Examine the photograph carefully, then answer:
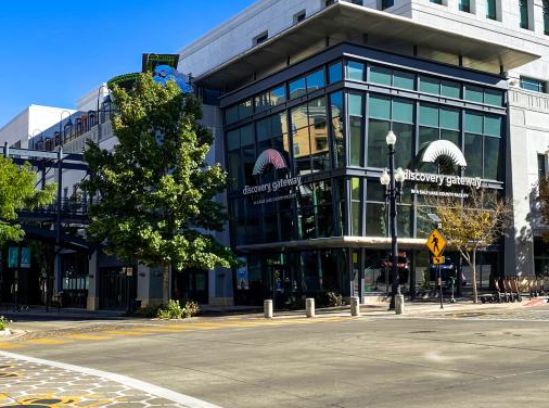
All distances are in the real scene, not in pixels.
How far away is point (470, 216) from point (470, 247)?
1.72 m

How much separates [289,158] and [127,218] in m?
10.9

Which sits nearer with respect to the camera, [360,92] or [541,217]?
[360,92]

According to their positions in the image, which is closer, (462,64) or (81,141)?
(462,64)

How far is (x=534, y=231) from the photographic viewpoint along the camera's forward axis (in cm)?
4180

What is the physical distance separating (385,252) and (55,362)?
80.1 feet

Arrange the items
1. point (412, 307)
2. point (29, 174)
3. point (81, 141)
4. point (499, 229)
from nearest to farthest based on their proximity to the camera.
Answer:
point (29, 174), point (412, 307), point (499, 229), point (81, 141)

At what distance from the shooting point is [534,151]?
139 feet

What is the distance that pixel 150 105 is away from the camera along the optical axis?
3349cm

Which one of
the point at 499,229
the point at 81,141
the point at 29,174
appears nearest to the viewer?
the point at 29,174

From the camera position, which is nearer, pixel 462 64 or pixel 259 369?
pixel 259 369

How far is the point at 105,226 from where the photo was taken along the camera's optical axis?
31178mm

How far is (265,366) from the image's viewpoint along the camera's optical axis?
12.4 metres

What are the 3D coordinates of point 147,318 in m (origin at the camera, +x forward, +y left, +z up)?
(32.29, 6.55, -5.88)

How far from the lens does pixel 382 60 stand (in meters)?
35.7

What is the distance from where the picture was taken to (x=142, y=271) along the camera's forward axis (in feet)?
138

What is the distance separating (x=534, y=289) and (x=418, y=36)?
16012 millimetres

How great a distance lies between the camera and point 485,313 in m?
26.8

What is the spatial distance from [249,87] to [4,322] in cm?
2207

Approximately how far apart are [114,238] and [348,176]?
12.5 m

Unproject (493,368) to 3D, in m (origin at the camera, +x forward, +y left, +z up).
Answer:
(11.30, -3.87, -2.91)

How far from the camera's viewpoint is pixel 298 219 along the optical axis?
1453 inches

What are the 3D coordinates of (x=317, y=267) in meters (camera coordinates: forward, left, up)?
(36.40, -2.45, -3.64)
